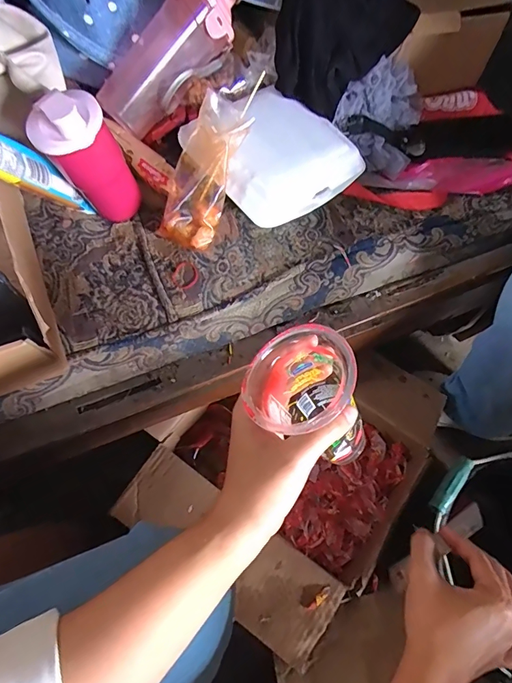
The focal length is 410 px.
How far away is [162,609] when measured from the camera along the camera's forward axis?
229 mm

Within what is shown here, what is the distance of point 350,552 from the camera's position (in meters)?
0.608

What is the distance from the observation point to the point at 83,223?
0.510 metres

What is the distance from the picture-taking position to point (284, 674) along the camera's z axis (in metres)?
0.538

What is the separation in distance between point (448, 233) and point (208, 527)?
0.471m

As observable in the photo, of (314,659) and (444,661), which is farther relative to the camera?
(314,659)

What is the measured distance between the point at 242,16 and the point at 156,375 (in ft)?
1.544

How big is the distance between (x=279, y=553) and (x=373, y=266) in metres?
0.406

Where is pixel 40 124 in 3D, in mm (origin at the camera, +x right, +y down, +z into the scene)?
(-211, -213, 399)

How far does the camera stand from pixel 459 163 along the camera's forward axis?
532 mm

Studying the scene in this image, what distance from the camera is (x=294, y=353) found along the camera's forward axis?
0.271 meters

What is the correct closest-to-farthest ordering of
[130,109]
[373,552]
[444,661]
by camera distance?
[444,661], [130,109], [373,552]

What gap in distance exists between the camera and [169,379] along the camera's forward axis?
482 millimetres

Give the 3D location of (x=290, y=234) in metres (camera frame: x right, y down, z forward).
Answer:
(0.044, -0.136, 0.515)

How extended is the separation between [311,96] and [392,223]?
188 millimetres

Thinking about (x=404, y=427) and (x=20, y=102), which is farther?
(x=404, y=427)

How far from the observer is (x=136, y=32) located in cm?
53.6

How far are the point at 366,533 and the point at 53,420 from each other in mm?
471

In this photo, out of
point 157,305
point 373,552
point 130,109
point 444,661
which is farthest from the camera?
point 373,552

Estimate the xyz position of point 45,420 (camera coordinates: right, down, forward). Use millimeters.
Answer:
(-236, 89, 458)

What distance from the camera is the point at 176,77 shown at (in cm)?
50.4

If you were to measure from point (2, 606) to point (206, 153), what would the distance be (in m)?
0.471
